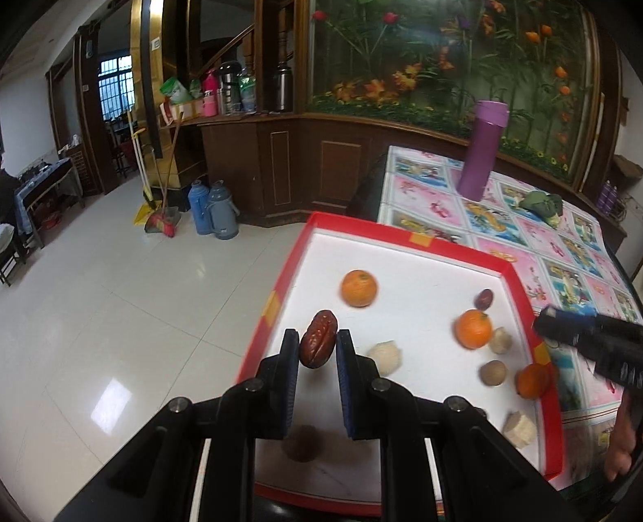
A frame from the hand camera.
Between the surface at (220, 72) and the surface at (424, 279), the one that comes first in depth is the surface at (424, 279).
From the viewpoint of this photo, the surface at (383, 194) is 40 cm away.
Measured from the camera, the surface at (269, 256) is 147 cm away.
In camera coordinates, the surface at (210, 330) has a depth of 107 cm.
